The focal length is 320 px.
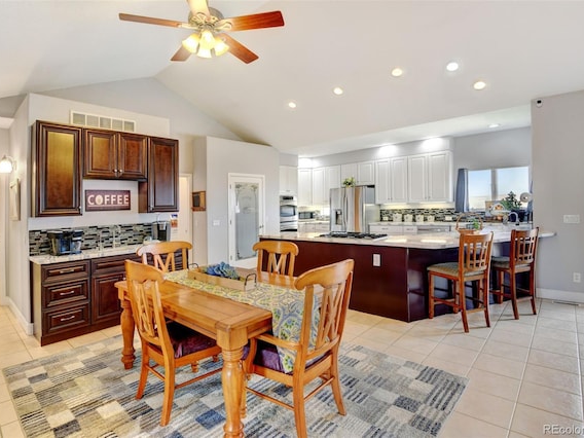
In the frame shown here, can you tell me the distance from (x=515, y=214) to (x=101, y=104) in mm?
6925

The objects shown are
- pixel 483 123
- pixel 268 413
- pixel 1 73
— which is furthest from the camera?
pixel 483 123

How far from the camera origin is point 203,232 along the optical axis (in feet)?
19.7

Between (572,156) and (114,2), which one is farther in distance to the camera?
(572,156)

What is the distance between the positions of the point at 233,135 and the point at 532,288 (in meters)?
5.68

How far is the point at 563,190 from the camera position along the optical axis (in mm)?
4362

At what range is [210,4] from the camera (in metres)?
3.33

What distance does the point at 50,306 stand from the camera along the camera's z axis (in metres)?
3.23

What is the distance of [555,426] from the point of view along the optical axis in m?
1.94

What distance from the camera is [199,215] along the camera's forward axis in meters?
6.09

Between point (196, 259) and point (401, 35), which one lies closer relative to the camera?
point (401, 35)

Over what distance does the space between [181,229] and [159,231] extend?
1729mm

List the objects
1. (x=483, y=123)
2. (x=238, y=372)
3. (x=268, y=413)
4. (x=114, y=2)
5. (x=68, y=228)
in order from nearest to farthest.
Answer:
(x=238, y=372) < (x=268, y=413) < (x=114, y=2) < (x=68, y=228) < (x=483, y=123)

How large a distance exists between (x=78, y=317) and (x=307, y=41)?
4.16 m

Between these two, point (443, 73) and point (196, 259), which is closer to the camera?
point (443, 73)

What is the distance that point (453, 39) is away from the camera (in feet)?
12.0

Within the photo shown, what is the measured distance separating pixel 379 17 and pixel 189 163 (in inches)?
160

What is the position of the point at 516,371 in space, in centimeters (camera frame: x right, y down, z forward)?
(173, 118, 258)

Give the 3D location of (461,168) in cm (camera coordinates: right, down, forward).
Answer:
(339, -102, 666)

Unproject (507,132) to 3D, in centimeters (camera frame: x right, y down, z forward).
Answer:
(401, -162, 620)

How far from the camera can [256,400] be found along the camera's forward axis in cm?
219

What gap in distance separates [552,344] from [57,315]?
481 cm

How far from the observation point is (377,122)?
5.43m
